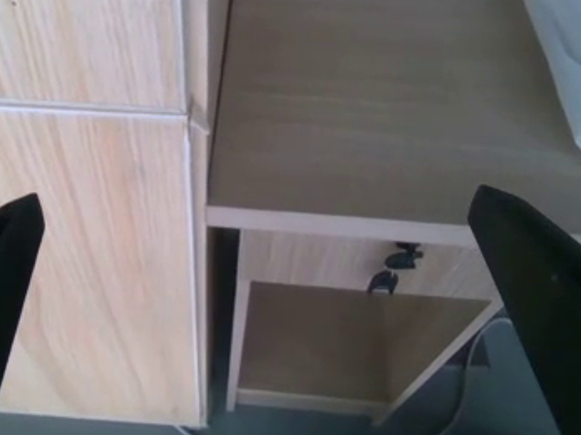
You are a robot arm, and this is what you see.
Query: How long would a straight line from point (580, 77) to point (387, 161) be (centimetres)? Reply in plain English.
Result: Measured point to point, point (580, 77) and point (387, 161) are 15.6 centimetres apart.
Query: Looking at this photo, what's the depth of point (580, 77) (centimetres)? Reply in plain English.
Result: Point (580, 77) appears at a camera distance of 47.5 centimetres.
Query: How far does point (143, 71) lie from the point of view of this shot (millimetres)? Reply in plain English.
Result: The distance from the camera to point (143, 71) is 302 millimetres.
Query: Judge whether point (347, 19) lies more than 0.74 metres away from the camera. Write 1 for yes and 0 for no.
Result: 0
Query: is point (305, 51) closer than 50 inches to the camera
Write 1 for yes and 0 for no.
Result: 1
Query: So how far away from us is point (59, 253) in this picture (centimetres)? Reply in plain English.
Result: Point (59, 253) sits 45.6 centimetres from the camera.
